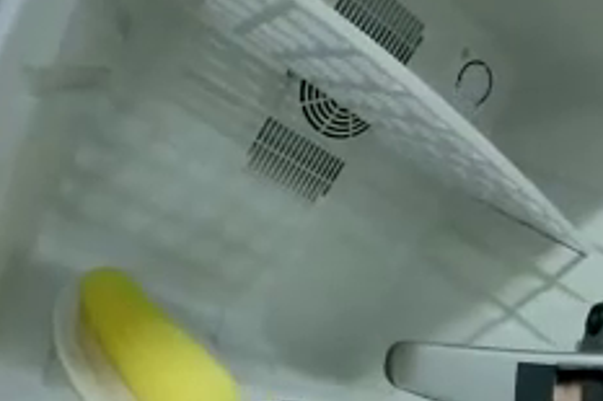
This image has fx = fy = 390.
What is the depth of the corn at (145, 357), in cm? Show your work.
Actual span ≈ 5.2 cm
Edges: (122, 381), (177, 326)
Apparent span = √((177 - 122)² + (381 - 326)²) = 78 px
Distance = focal length · actual span / apparent span = 390 · 5.2 / 78 = 26.0 cm
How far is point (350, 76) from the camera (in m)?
0.21
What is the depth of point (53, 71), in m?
0.14
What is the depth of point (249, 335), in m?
0.39
